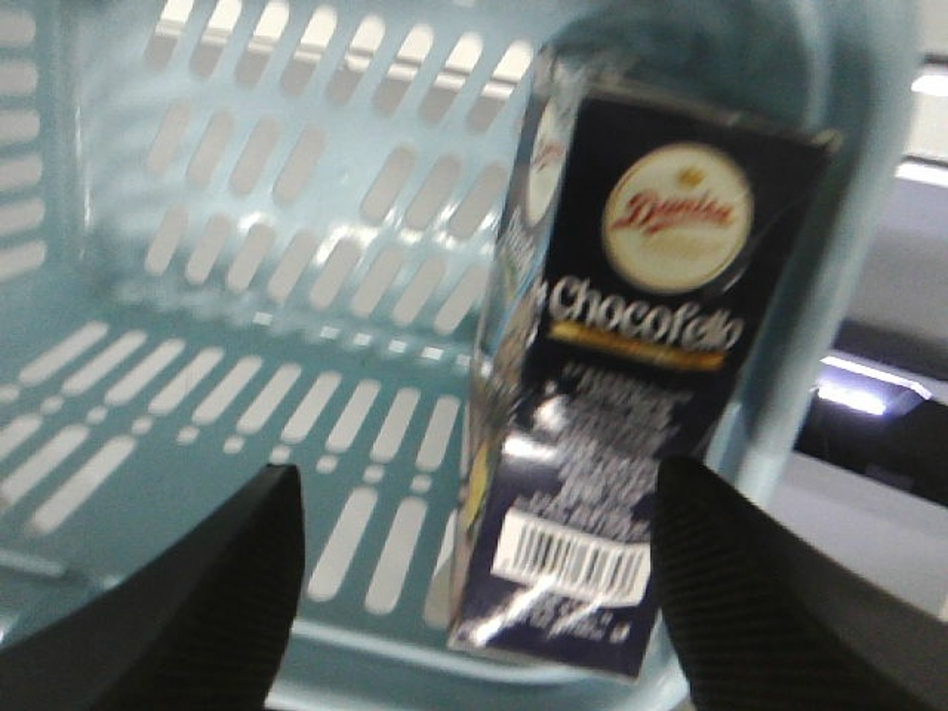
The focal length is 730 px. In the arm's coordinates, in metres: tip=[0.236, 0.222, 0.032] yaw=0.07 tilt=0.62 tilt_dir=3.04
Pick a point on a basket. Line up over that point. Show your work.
Basket: at (252, 191)
Spot straight below the gripper: (542, 464)
Gap right in the picture ≈ -0.172 m
Gap up in the picture ≈ 0.035 m
Picture right, in the arm's axes = (cos(yaw), sin(yaw)) = (cos(0.07), sin(0.07)) = (0.998, 0.070)
Picture up, in the arm's axes = (-sin(yaw), cos(yaw)) = (-0.070, 0.998)
Move = gap right × picture right + gap up × picture up = -0.172 × (0.998, 0.070) + 0.035 × (-0.070, 0.998) = (-0.174, 0.023) m
Target = tip + move = (0.236, 0.222) + (-0.174, 0.023) = (0.062, 0.245) m
Distance to move = √((-0.174)² + 0.023²) = 0.176 m
Lined up already (within 0.02 m)? 0.176 ≥ 0.02, so no
